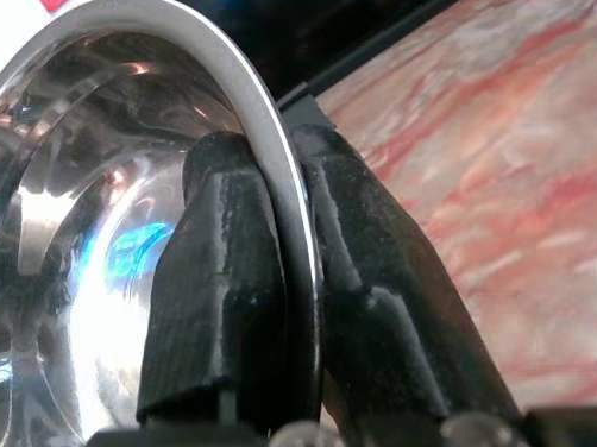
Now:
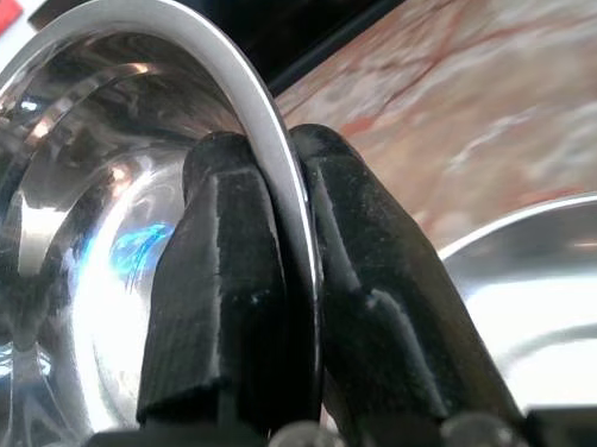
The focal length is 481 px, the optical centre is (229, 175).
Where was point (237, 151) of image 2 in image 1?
on the gripper
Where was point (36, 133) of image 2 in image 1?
moved
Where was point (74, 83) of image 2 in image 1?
moved
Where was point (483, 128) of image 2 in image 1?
out of view
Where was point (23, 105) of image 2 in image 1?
moved
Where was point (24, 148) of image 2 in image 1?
moved
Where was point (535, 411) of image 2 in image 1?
on the gripper
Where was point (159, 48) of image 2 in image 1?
on the gripper
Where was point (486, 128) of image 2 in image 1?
out of view
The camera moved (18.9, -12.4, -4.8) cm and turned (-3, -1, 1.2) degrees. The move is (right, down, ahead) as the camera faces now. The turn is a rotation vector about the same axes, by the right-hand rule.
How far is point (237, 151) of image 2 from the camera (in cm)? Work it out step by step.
Match in image 1: it moves with the camera, so can't triangulate
Estimated depth: about 7.8 cm
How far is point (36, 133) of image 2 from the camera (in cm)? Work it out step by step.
Match in image 1: it moved, so can't triangulate
Estimated depth: about 15.8 cm
